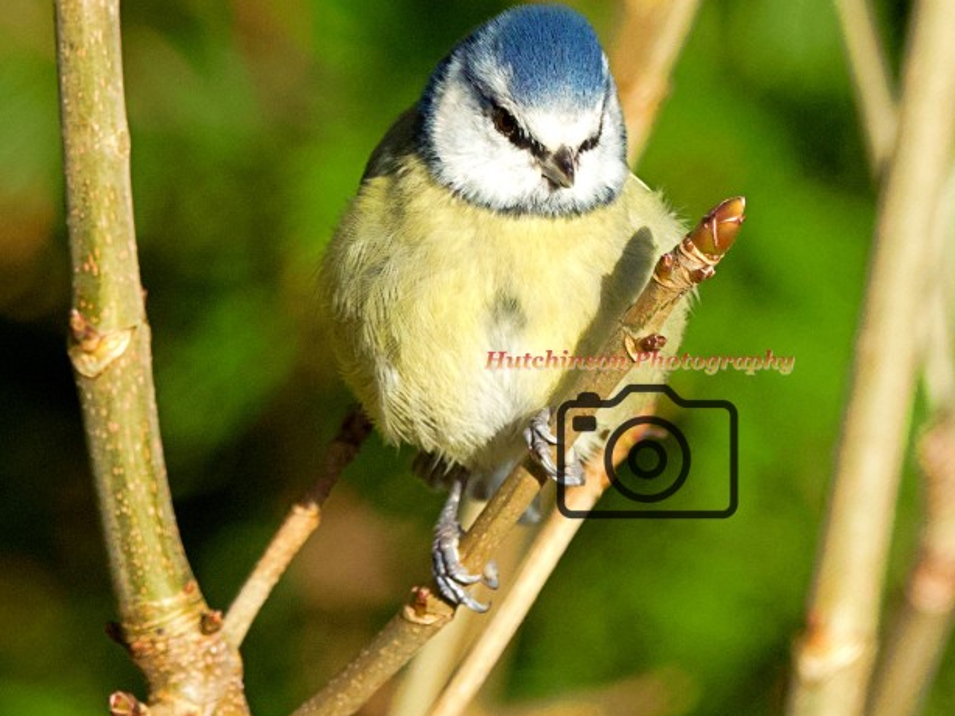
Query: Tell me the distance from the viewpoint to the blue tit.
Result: 15.1 inches
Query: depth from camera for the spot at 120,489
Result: 11.0 inches
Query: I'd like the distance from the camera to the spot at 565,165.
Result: 15.4 inches
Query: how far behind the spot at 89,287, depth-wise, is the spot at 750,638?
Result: 9.3 inches
